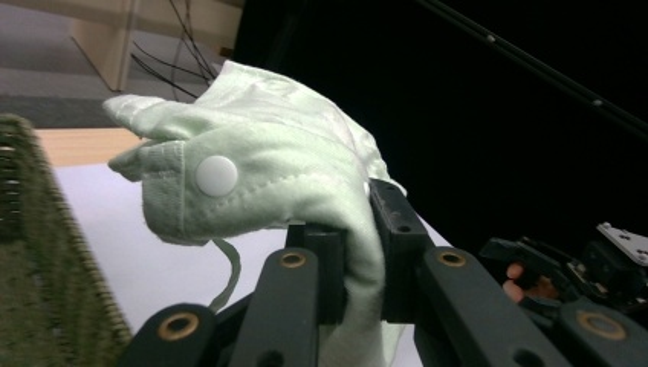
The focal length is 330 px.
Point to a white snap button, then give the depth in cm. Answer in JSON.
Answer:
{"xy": [216, 175], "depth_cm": 8.0}

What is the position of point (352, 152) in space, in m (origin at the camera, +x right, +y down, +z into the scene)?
(0.010, -0.010, 0.110)

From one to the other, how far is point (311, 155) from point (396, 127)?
1260 mm

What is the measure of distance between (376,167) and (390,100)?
1.218 metres

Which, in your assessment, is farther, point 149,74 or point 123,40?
point 149,74

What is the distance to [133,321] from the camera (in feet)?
0.953

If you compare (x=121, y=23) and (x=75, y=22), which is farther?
(x=75, y=22)

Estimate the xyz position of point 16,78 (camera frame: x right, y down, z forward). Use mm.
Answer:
(-1332, -452, 1430)

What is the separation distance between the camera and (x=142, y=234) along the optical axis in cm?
36.1

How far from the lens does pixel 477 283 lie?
6.3 cm

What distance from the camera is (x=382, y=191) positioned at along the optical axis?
0.345 feet

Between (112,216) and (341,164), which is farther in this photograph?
(112,216)

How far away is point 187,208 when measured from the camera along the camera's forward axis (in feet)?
0.271

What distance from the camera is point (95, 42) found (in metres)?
1.690

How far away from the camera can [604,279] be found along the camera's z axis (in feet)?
1.073

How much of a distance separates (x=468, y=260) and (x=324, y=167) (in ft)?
0.138

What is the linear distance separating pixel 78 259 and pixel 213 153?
0.583 ft

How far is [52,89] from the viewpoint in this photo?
1486 mm

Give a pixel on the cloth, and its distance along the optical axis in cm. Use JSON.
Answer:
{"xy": [268, 167], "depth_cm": 8.2}
